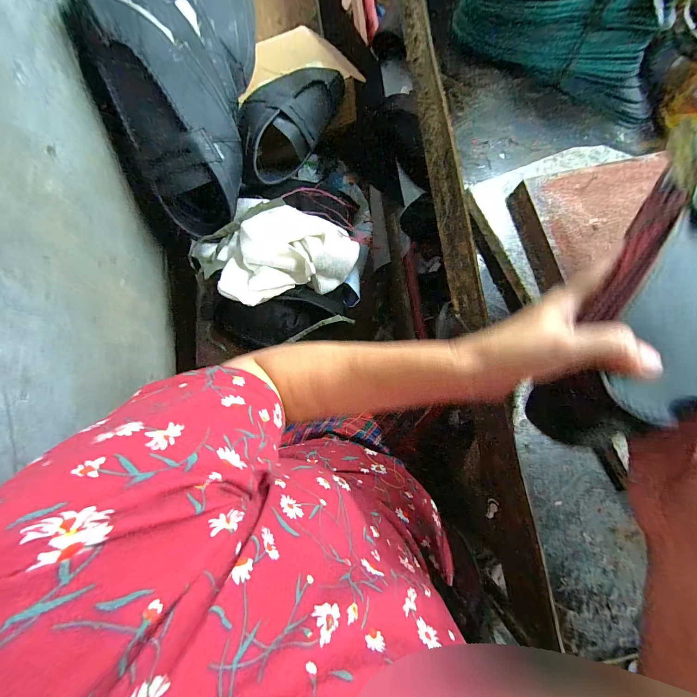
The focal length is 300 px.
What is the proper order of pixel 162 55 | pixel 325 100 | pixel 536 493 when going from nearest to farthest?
1. pixel 536 493
2. pixel 162 55
3. pixel 325 100

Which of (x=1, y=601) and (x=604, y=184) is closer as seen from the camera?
(x=1, y=601)

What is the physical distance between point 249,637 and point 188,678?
2.8 centimetres

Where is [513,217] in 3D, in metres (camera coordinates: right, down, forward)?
(0.210, -0.166, 0.387)

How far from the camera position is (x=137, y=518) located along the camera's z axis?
0.117 meters

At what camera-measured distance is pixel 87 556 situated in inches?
4.01

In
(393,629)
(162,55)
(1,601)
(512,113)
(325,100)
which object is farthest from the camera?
(325,100)

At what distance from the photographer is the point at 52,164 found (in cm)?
33.4

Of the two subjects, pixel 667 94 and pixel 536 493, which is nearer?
pixel 536 493

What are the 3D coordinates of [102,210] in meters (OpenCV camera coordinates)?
(-0.332, -0.186, 0.411)

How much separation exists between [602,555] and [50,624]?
0.467 m

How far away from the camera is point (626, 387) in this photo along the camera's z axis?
0.610ft

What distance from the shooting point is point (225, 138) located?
45.5 cm

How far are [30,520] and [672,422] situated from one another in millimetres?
316

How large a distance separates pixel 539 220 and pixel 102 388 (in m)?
0.588

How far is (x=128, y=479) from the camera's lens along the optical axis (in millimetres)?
133

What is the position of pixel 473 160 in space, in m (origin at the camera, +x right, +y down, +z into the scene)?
(0.170, -0.256, 0.415)

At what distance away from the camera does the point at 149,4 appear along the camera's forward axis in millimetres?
369

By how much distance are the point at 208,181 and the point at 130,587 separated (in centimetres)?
50.5

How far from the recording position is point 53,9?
347 mm

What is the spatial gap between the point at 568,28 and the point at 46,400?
763 millimetres

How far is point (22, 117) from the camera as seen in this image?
0.303m

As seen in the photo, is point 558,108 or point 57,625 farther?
point 558,108
